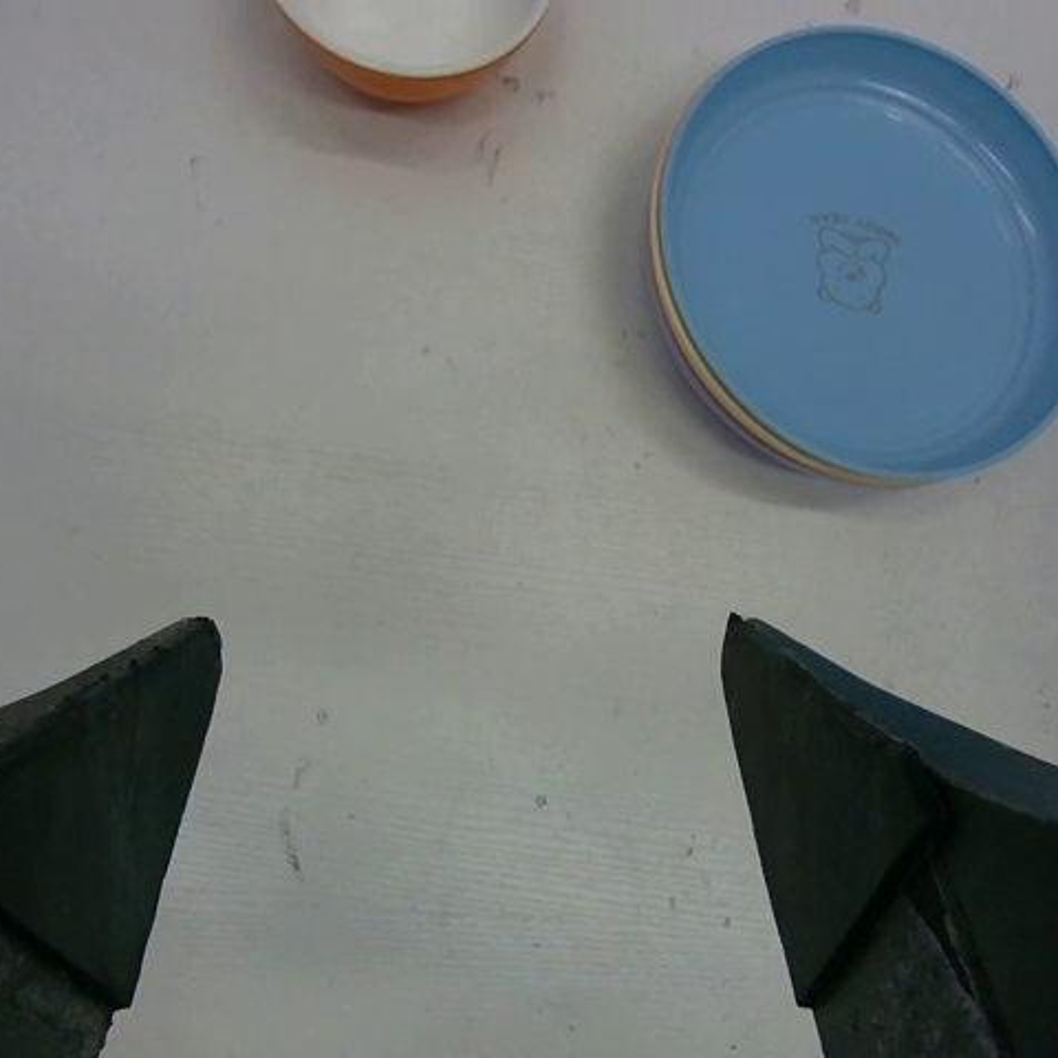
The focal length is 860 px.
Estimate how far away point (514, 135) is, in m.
0.380
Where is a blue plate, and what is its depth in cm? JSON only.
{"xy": [871, 245], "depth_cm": 37.6}
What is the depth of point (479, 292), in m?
0.367
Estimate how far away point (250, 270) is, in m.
0.353
